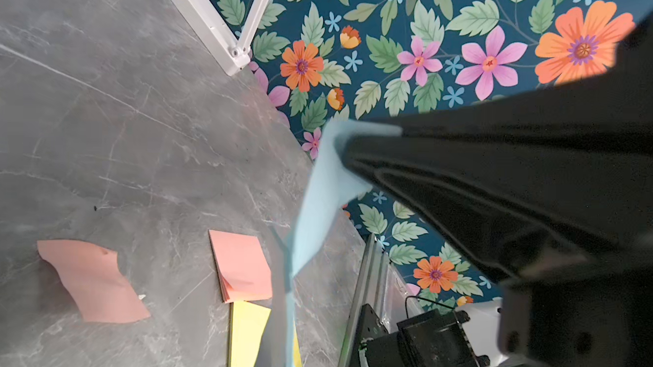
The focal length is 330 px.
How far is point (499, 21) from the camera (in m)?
0.550
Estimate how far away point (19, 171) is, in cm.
23.7
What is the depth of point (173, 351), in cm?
26.7
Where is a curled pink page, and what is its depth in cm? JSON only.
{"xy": [105, 297], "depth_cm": 24.3}
